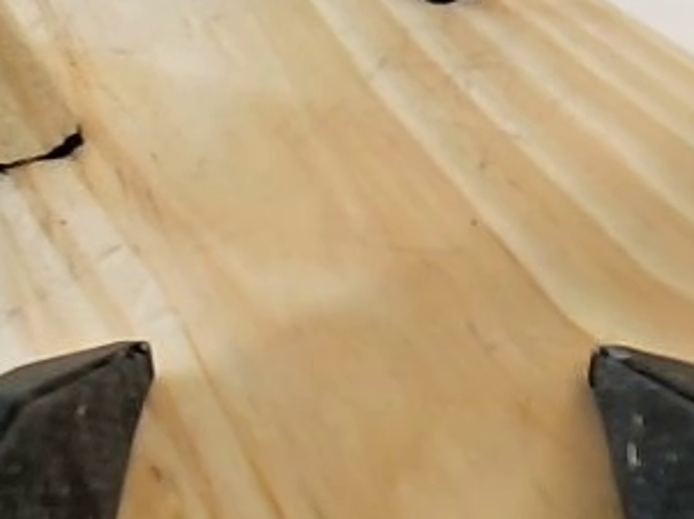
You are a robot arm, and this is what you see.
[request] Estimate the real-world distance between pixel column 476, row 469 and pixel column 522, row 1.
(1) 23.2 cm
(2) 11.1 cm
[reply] (2)
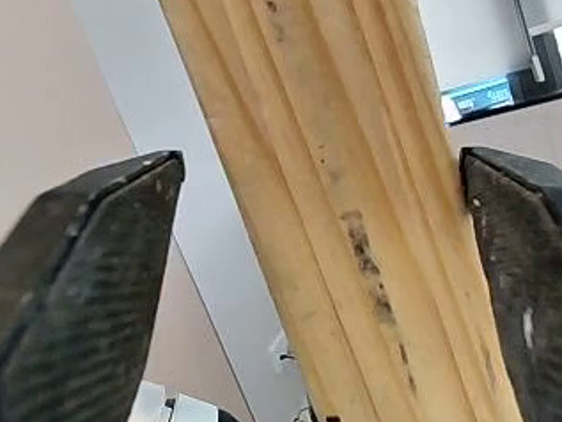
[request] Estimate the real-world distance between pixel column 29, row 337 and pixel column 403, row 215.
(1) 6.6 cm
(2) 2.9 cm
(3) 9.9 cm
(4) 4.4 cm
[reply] (1)
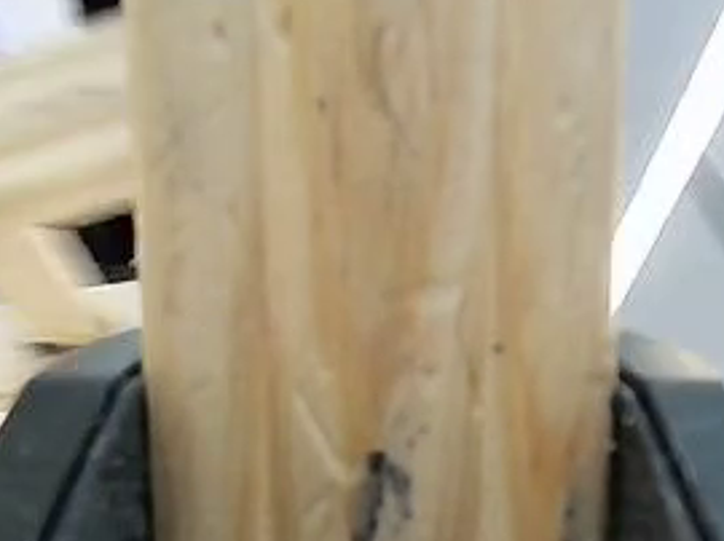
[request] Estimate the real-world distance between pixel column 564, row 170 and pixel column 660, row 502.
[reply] 2.9 cm.
